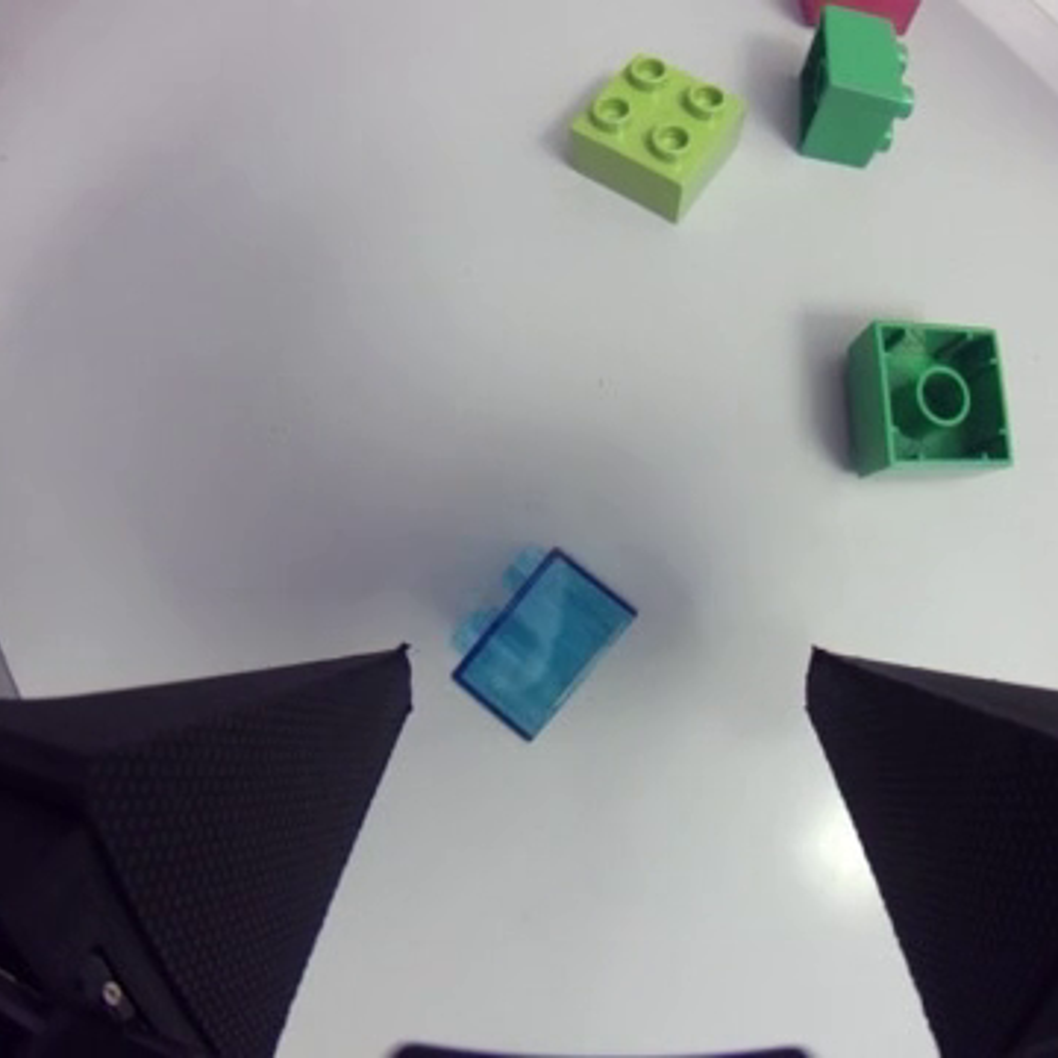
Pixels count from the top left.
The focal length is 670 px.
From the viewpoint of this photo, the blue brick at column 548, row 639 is 11.7 cm away.
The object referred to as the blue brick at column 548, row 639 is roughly 3.1 cm long.
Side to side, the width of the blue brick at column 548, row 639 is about 2.0 cm.
